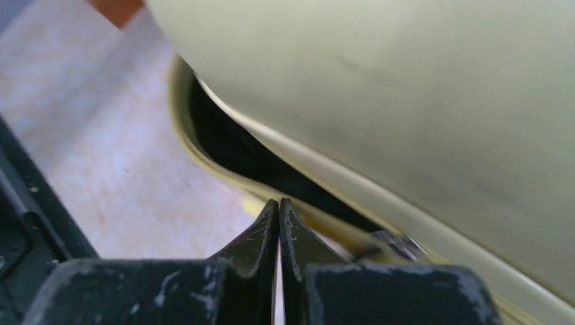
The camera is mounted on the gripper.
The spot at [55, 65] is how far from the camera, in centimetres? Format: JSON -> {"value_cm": 41.2}
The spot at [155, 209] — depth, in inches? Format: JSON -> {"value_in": 12.1}
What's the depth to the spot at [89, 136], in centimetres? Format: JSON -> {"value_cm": 35.9}
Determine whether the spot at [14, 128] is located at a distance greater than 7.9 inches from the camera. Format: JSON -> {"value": true}
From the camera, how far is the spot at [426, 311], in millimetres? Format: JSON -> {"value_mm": 30}
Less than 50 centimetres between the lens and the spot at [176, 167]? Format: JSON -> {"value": true}
